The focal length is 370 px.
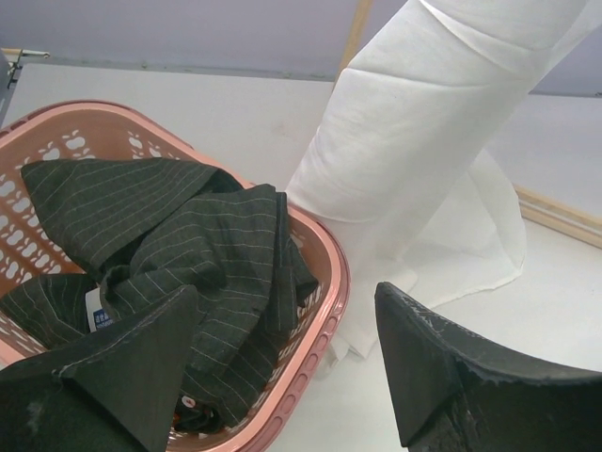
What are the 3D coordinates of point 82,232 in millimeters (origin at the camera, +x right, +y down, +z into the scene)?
(-171, 2, 278)

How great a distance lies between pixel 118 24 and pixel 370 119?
524mm

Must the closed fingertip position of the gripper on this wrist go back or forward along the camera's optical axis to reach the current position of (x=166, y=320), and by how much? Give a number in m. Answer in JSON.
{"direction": "back", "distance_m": 0.035}

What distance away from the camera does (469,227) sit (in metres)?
0.529

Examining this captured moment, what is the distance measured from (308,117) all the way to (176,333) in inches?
20.53

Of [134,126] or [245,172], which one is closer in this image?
[134,126]

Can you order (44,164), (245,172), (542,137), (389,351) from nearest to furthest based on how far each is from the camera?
(389,351) < (44,164) < (245,172) < (542,137)

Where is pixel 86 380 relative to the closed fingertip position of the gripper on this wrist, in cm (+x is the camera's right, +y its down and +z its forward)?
(-3.5, 0.5, -7.7)

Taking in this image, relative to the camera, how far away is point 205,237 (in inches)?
10.35

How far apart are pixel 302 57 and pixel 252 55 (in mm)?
87

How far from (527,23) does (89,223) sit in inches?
12.07

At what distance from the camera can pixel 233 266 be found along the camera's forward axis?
0.843ft

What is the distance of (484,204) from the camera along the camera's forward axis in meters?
0.536

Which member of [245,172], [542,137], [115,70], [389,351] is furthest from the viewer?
[542,137]

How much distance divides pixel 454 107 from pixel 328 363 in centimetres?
30.5

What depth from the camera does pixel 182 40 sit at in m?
0.586

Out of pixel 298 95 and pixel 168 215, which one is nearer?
pixel 168 215

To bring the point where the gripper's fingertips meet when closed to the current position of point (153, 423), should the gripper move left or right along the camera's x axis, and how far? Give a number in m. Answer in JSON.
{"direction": "left", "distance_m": 0.035}

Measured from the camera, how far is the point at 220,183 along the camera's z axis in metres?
0.294

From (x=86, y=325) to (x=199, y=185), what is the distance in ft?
0.490

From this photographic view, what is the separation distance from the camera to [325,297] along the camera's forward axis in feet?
0.865

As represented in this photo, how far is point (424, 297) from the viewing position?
0.470 metres

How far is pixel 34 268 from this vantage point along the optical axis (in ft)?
1.144

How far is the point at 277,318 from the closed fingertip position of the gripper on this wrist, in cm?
13.0

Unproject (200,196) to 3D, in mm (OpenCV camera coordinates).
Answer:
(-81, -25, 281)

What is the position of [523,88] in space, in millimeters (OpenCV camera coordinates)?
(125, -81, 208)

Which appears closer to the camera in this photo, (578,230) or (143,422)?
(143,422)
